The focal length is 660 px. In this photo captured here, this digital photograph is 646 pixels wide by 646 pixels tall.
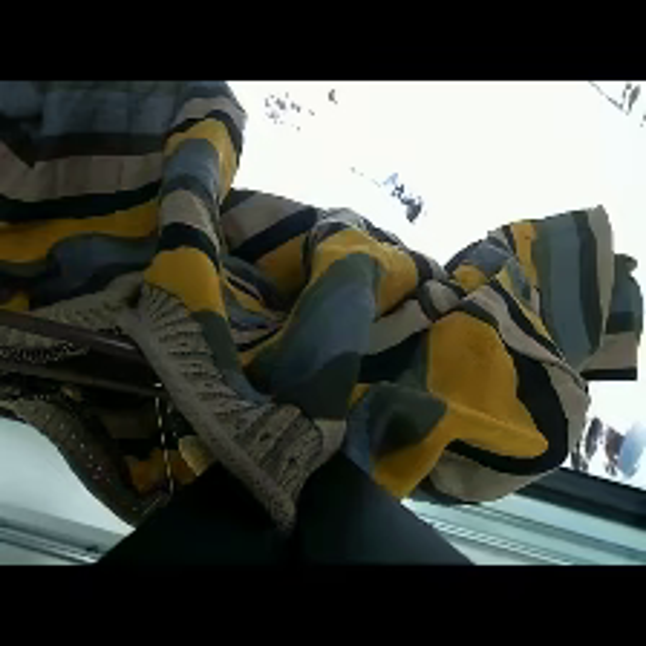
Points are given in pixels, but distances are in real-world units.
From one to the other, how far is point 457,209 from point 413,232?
0.103 feet

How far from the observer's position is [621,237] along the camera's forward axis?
1.369 ft

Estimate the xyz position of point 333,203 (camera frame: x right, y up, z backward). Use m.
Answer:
(0.035, 0.102, -0.433)

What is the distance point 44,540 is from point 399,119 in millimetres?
384

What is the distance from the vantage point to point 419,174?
429 mm

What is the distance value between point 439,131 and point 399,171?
0.035 meters

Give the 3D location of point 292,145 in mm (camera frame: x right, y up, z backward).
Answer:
(8, 139, -430)

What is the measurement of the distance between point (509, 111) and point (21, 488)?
0.421 metres

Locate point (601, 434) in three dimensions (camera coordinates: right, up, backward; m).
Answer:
(0.217, -0.051, -0.448)

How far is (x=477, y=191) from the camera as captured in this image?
1.403ft

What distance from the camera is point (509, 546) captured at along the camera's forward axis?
470 millimetres

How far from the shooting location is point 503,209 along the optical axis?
0.428 meters

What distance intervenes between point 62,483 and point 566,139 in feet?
1.351

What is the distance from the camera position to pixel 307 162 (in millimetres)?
431

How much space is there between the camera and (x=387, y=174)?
1.411 feet

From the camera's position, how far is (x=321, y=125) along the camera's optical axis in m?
0.427

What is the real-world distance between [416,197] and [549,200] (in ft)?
0.274

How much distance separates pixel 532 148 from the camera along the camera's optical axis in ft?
1.380
